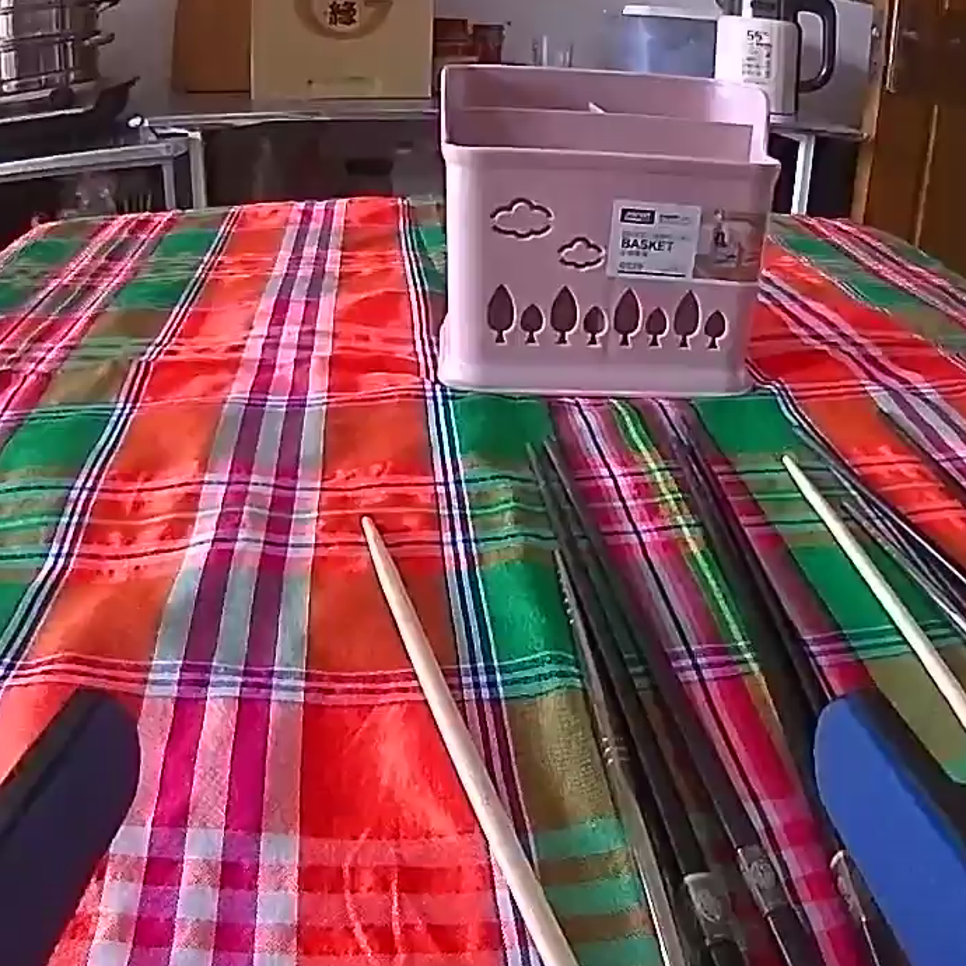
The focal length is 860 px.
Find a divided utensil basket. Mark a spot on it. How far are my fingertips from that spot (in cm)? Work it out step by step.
Where the fingertips would meet: pixel (478, 676), depth ≈ 13.1 cm
Divided utensil basket: pixel (602, 202), depth ≈ 34.8 cm
Forward = object depth - fingertip depth = 34.8 - 13.1 = 21.7 cm
Right of the fingertips ≈ 5.2 cm
Down from the fingertips ≈ -13.9 cm
Straight-line distance = sqrt(forward^2 + right^2 + down^2) = sqrt(21.7^2 + 5.2^2 + (-13.9)^2) = 26.3 cm
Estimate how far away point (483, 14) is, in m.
1.56
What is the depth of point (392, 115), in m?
1.24
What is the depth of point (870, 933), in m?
0.15
